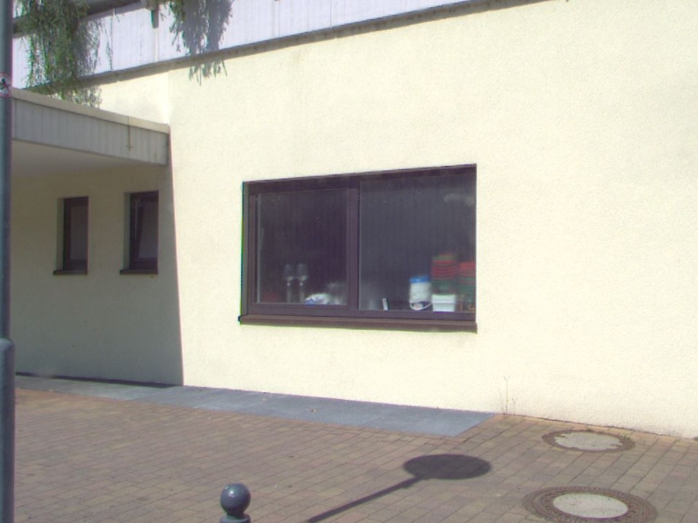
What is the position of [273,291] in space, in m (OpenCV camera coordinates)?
(-0.93, 0.36, 9.27)

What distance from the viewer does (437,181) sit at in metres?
7.34

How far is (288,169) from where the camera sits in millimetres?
8241

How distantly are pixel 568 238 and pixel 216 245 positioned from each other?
424 cm

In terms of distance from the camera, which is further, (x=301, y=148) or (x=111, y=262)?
(x=111, y=262)

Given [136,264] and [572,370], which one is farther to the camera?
[136,264]

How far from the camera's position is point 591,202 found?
6.38m

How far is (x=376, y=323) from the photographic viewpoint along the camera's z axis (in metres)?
7.50

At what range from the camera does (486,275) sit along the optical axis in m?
6.92

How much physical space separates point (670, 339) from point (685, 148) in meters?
1.56

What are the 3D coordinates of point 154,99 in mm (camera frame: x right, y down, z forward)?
(-2417, -1967, 9428)

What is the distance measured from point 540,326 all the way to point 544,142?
1643 millimetres

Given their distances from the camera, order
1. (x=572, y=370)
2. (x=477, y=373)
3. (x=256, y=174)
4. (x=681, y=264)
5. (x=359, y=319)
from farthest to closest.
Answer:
(x=256, y=174)
(x=359, y=319)
(x=477, y=373)
(x=572, y=370)
(x=681, y=264)

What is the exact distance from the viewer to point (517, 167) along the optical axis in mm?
6785

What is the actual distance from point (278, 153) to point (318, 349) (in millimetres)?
2176

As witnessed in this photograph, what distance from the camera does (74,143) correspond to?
8017mm

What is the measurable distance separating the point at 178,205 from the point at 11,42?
20.7 ft

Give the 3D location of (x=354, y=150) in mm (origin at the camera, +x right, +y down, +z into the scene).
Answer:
(69, -1129, 7741)

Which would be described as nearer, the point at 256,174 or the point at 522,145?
the point at 522,145

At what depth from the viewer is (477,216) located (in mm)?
6952

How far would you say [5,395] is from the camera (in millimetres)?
8566

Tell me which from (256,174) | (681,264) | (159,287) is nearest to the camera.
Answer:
(681,264)

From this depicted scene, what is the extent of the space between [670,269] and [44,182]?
8.37 metres
